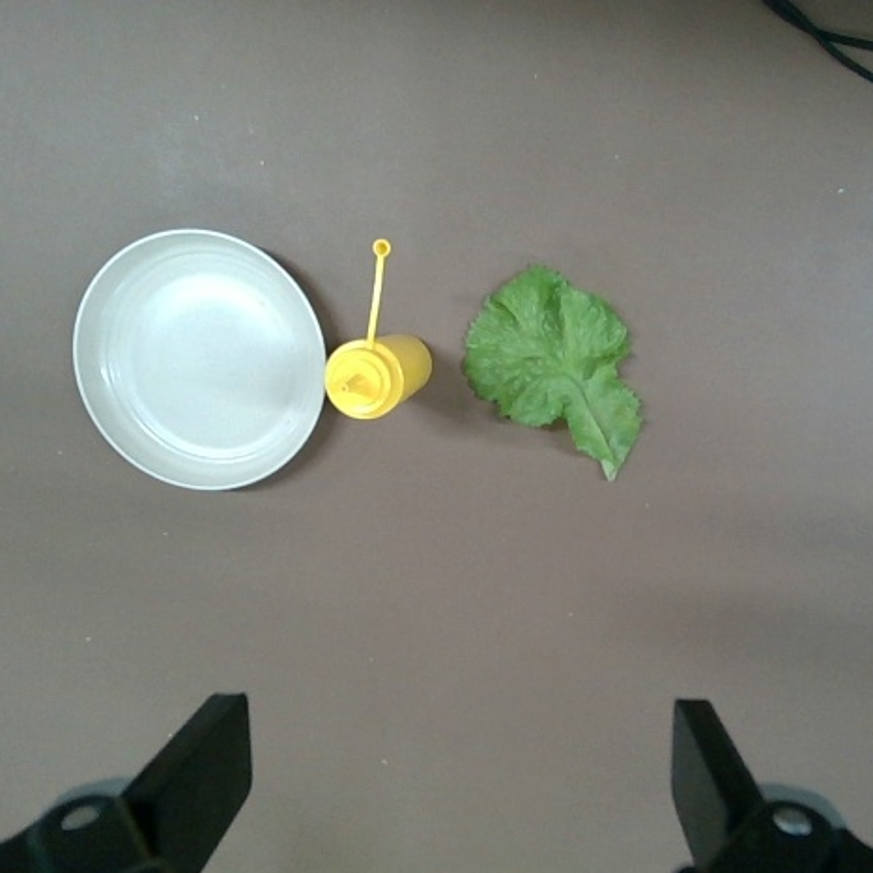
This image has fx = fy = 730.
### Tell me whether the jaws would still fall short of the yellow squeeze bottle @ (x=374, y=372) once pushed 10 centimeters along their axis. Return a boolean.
true

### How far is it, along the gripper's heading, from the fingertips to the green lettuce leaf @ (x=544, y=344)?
around 39.8 centimeters

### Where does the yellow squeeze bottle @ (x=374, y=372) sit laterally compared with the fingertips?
6.7 centimeters to the left

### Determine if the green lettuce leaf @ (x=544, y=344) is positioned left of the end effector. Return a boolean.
false

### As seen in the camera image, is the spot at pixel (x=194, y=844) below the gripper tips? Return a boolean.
true

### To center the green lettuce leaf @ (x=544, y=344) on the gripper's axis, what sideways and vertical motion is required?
3.7 centimeters to the right; 9.5 centimeters up

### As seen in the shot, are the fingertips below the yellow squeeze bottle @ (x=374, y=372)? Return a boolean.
true

